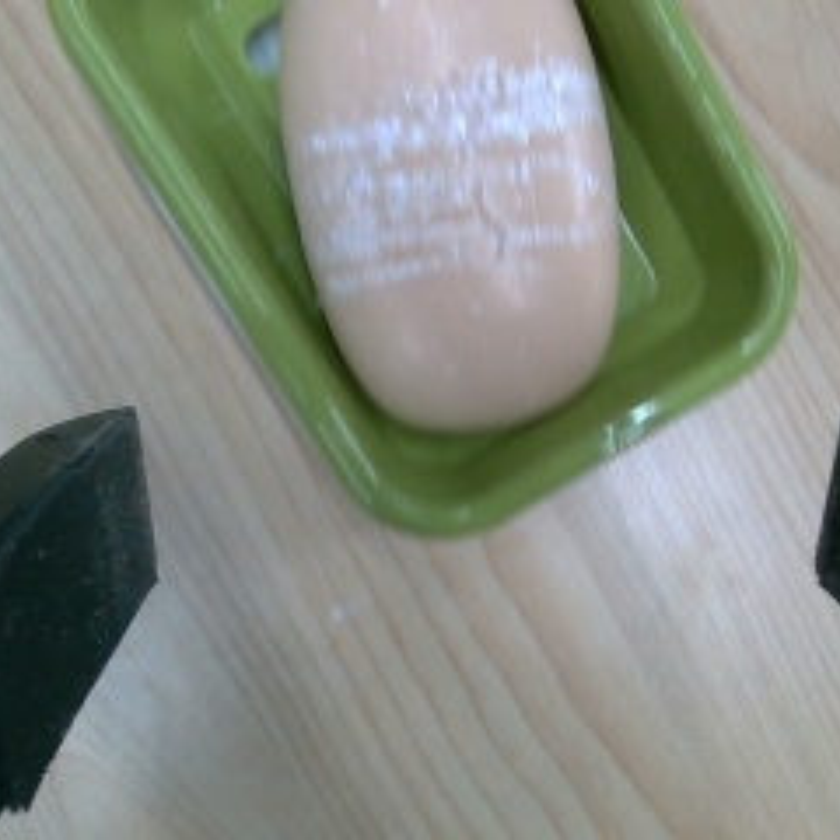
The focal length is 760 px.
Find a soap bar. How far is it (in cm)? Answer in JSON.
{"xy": [442, 103], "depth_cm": 12.2}
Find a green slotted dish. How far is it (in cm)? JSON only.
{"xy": [159, 50], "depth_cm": 13.5}
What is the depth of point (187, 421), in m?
0.165
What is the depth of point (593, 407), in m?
0.144
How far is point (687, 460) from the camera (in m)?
0.173
